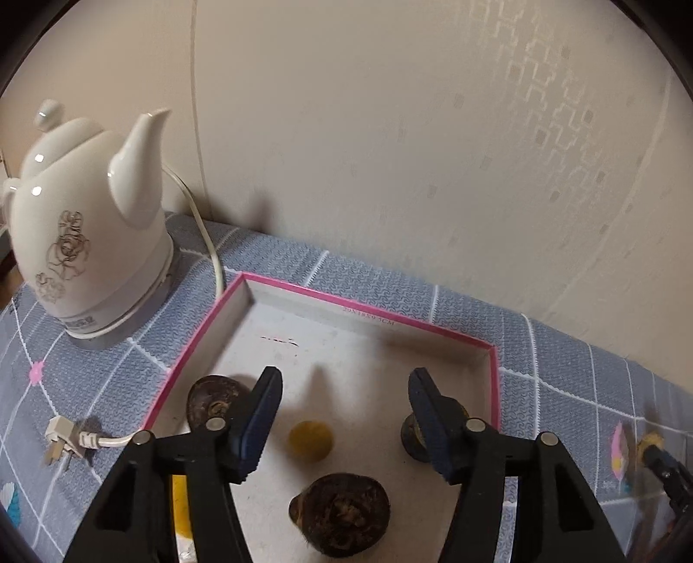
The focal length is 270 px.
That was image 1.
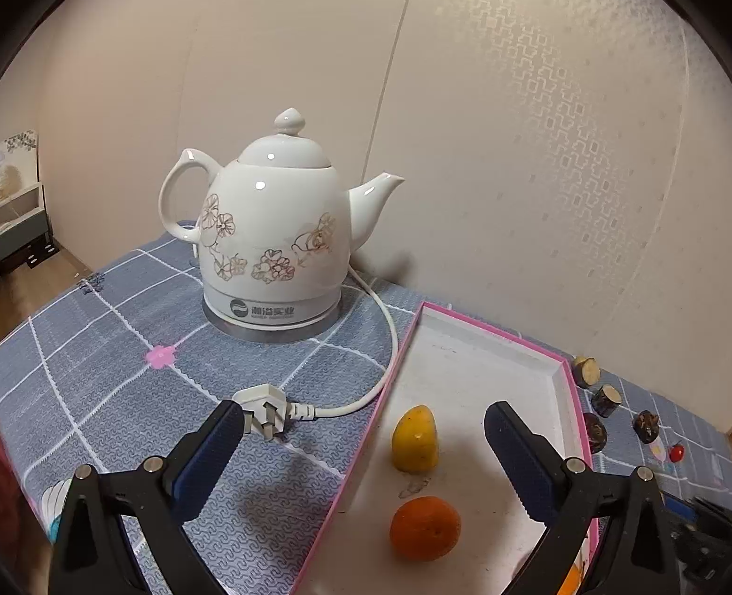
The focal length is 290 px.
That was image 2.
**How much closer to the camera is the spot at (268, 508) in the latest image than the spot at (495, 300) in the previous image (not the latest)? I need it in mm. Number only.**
109

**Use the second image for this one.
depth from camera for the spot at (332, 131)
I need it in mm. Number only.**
333

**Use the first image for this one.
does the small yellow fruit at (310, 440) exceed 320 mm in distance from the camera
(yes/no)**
no

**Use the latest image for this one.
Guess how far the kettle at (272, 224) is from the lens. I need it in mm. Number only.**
202

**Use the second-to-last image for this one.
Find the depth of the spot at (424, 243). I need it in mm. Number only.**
222

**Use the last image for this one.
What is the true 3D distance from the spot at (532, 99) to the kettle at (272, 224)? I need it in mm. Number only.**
318

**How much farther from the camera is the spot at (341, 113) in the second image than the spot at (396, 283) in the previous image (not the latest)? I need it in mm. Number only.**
87

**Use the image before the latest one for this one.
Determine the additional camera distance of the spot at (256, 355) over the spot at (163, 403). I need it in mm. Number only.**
54

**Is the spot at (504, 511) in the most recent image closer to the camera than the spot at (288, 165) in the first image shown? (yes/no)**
yes

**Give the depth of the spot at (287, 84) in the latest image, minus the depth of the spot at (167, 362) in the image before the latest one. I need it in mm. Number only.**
158

